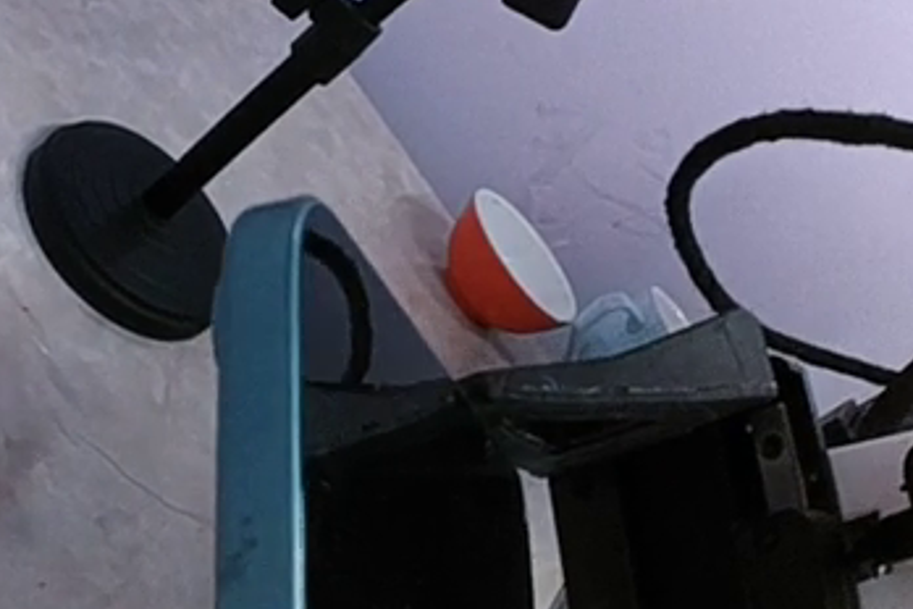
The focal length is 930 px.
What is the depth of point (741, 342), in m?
0.187
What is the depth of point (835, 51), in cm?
69.7
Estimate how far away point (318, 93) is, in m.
0.708
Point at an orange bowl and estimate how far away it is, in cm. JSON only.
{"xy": [505, 276], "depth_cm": 61.7}
